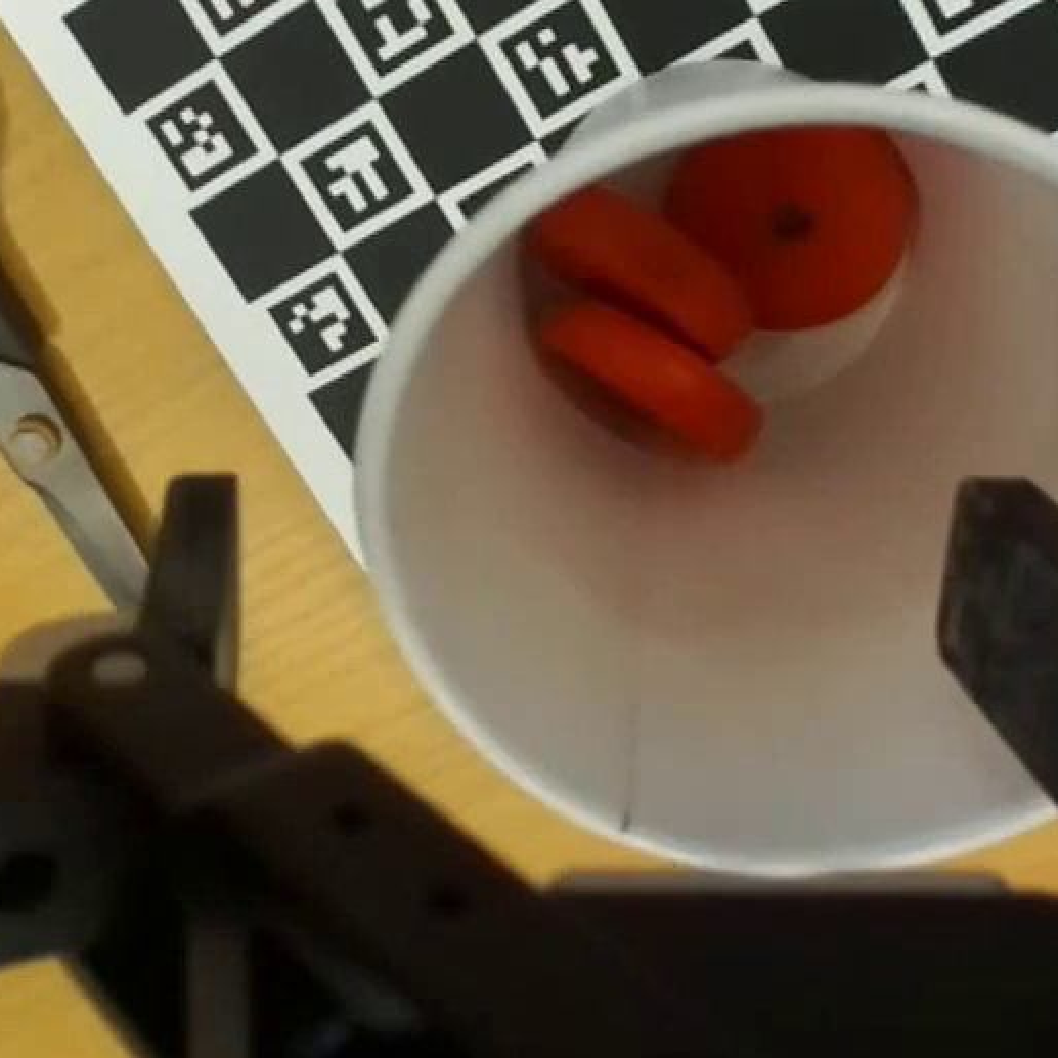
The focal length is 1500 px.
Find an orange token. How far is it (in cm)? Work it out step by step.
Pixel: (790, 197)
Opposite edges: (696, 241), (913, 213)
Size in pixels = sqrt((913 - 696)^2 + (241 - 213)^2) = 219 px
Actual size: about 3.4 cm
Depth = focal length * actual size / size in pixels = 1500 * 3.4 / 219 = 23.3 cm
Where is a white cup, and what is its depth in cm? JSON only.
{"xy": [653, 610], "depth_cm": 20.8}
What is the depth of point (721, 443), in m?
0.229
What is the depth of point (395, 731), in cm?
32.1
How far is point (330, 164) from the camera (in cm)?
26.0
